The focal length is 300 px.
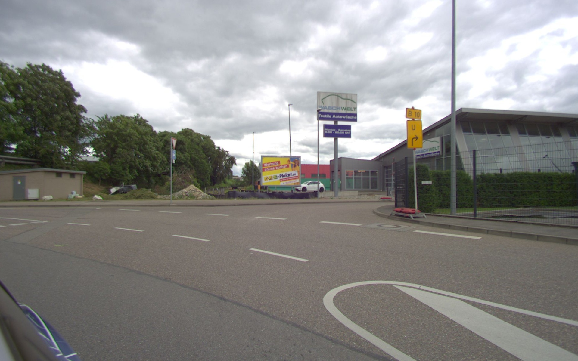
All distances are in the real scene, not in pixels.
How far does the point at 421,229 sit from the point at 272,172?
2081cm

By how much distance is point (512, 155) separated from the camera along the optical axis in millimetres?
34082

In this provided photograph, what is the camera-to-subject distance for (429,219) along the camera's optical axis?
9176mm

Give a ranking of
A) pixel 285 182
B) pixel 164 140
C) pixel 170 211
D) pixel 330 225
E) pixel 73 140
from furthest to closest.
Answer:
pixel 164 140 → pixel 73 140 → pixel 285 182 → pixel 170 211 → pixel 330 225

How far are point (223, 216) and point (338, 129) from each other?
18805mm

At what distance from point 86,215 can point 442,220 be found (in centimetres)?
1548

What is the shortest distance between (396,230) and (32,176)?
3461 centimetres

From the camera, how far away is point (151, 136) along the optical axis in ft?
219

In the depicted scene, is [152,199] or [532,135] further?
[532,135]

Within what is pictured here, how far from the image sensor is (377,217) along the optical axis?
1088 cm

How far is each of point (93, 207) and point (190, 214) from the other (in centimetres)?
850

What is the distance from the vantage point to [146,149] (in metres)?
58.5

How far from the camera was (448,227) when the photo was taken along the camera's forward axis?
324 inches

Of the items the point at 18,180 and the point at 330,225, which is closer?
the point at 330,225

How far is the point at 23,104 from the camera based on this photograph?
3884 centimetres

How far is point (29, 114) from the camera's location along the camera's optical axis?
1630 inches

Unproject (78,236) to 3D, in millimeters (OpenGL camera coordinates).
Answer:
(-5756, -1559, -8378)

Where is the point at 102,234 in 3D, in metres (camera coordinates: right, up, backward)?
(-5.31, -1.55, -8.75)

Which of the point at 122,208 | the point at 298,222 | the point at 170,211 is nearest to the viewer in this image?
the point at 298,222

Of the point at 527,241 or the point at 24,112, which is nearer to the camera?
the point at 527,241

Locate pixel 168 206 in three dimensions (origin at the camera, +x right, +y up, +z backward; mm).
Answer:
(-7190, -1644, -18614)

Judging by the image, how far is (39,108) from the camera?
4484cm

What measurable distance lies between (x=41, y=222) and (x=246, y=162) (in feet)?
172
